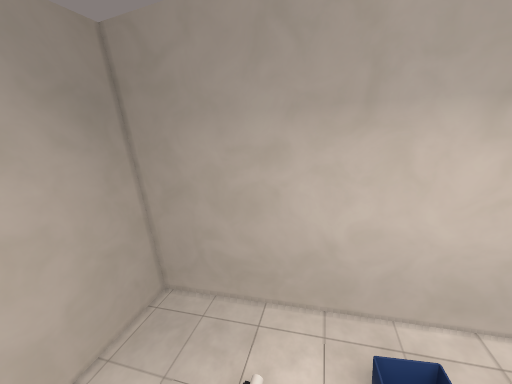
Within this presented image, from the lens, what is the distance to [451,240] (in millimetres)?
1398

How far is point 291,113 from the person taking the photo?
1.454 m

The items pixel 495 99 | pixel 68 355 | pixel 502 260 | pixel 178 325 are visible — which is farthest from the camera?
pixel 178 325

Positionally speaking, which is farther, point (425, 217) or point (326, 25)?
point (425, 217)

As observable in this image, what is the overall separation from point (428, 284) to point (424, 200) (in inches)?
24.35

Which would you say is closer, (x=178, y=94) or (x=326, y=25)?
(x=326, y=25)

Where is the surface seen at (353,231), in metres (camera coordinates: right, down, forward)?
(0.694, 0.281, 1.563)

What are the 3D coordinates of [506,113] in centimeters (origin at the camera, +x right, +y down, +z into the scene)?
(131.0, -41.1, 114.9)

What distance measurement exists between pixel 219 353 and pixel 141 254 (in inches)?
42.64

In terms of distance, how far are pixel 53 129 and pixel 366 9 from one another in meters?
1.975

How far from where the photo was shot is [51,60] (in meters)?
1.377

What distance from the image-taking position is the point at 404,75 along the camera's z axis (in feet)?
4.021

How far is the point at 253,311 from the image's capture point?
189.8cm

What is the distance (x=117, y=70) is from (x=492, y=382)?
3.210 m

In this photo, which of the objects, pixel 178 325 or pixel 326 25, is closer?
pixel 326 25

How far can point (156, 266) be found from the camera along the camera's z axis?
220.0cm

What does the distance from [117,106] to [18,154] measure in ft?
2.589

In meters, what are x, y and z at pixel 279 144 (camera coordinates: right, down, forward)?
(0.164, -0.332, 1.536)

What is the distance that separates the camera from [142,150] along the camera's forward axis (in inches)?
74.35

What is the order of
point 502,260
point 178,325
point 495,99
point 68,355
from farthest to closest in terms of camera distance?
point 178,325, point 68,355, point 502,260, point 495,99

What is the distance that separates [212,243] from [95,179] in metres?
1.029

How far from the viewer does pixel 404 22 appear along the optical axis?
1161 mm

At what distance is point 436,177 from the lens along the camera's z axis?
1.322 m
